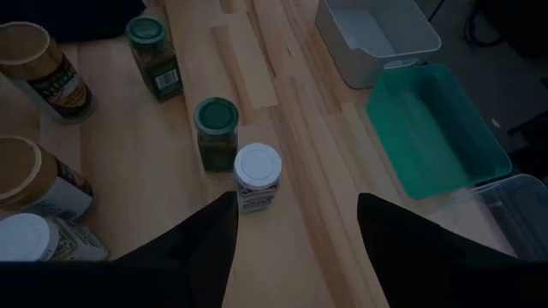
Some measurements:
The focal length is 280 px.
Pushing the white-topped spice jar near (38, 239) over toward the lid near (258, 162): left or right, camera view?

right

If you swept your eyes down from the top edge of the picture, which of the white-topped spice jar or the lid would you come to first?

the lid

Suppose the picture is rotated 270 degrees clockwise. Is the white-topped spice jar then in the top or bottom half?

bottom

